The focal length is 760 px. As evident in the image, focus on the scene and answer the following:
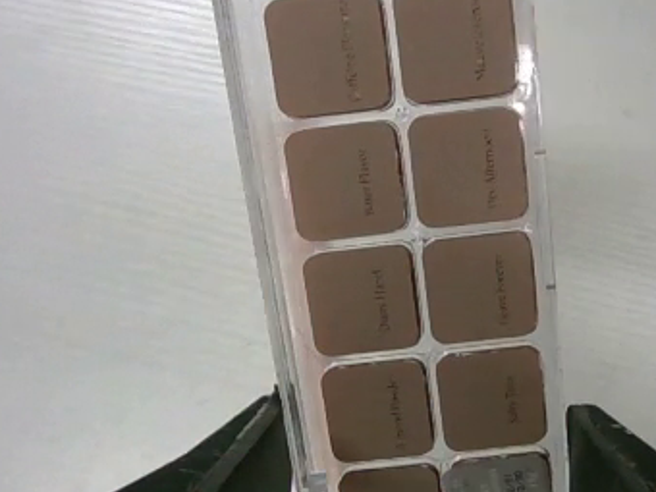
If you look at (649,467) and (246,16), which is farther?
(246,16)

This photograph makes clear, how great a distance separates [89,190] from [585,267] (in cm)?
17.4

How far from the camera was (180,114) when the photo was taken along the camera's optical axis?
0.273m

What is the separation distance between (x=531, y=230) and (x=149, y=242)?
0.178 meters

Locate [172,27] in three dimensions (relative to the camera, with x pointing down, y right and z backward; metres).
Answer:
(-0.073, -0.051, -0.272)

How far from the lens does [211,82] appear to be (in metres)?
0.271

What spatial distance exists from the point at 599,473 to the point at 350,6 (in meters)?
0.083

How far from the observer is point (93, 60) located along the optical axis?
27.7 cm

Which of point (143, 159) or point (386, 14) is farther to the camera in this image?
point (143, 159)

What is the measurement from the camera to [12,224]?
0.933ft

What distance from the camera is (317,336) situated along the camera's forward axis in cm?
13.3

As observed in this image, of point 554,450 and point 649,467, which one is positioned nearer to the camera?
point 649,467

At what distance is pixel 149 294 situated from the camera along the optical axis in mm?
277

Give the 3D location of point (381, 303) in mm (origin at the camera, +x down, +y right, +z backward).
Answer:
(10, 9, -131)

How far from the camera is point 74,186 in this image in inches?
11.03

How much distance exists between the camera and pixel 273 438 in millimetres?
130

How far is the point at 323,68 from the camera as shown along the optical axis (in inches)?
4.97

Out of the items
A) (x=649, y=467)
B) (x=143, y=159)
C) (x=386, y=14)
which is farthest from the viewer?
(x=143, y=159)

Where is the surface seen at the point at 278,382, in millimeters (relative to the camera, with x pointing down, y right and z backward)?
(24, -9, -136)

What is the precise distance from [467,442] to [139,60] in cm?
19.3

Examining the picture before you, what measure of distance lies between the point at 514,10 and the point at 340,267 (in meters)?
0.050

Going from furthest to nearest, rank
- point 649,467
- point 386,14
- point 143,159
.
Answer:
point 143,159, point 386,14, point 649,467
